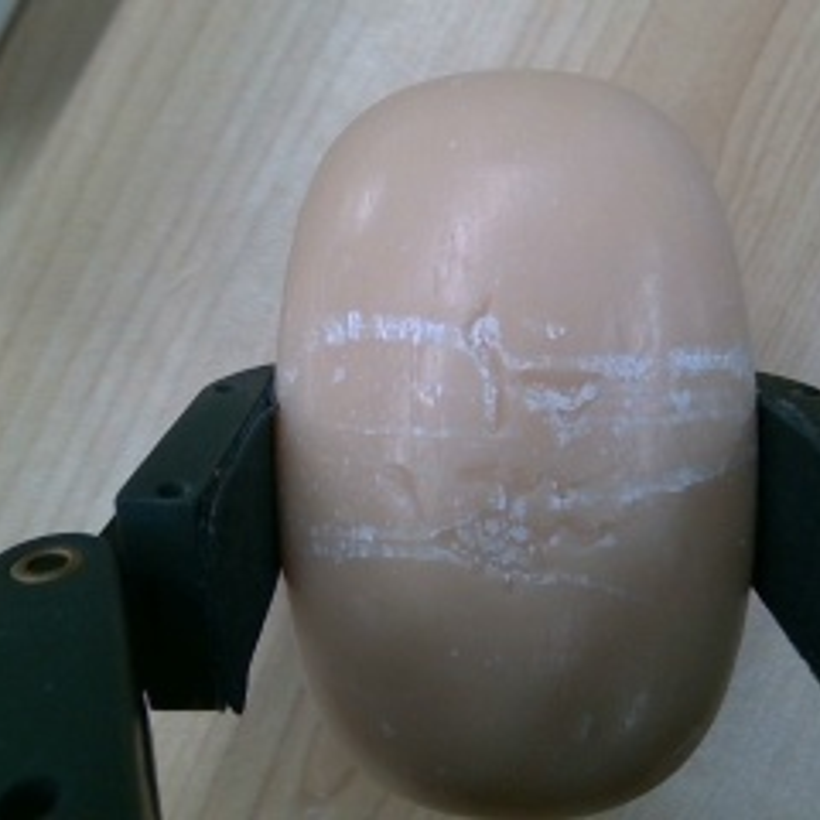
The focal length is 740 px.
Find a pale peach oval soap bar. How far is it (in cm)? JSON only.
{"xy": [517, 445], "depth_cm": 7.6}
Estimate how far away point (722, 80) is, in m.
0.121
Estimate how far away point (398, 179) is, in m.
0.082
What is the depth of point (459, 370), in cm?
7.7
